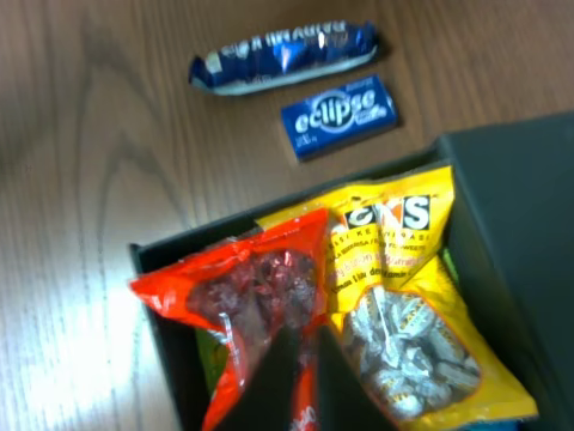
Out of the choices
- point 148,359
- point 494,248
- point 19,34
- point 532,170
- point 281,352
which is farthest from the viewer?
point 19,34

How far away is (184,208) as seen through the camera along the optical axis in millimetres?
297

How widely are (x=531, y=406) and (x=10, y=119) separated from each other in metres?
0.412

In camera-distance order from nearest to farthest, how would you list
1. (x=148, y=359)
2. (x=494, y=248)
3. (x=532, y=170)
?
(x=494, y=248) < (x=532, y=170) < (x=148, y=359)

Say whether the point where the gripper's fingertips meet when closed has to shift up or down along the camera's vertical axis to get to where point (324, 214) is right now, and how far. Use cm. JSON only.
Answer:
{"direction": "up", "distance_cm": 3.5}

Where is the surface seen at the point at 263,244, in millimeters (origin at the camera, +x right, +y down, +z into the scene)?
(-13, 16, 213)

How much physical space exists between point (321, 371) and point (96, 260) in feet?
0.878

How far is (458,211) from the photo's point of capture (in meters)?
0.218

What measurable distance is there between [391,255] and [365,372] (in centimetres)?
7.0

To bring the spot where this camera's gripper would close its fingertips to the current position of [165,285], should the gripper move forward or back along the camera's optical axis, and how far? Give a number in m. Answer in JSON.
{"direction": "forward", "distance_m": 0.099}

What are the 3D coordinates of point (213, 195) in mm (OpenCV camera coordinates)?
(-56, -15, 297)

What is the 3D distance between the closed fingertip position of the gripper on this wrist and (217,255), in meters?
0.121

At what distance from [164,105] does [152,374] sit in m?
0.203

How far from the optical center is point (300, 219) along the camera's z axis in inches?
8.85

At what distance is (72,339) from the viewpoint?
285 millimetres

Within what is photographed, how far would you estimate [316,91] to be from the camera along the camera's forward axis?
1.002ft

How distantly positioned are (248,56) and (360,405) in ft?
0.899

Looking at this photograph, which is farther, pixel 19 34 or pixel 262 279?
pixel 19 34

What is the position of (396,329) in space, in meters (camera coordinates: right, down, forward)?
(0.063, 0.065, 0.220)

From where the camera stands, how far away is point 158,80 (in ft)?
1.038

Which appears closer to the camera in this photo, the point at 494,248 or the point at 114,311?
the point at 494,248

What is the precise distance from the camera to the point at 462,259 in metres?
0.233

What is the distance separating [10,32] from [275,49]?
0.763 feet

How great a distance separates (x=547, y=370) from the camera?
0.627ft

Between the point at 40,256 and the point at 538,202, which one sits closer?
the point at 538,202

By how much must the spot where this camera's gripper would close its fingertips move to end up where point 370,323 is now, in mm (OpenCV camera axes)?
(46, 29, 131)

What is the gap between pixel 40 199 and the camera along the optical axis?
305 mm
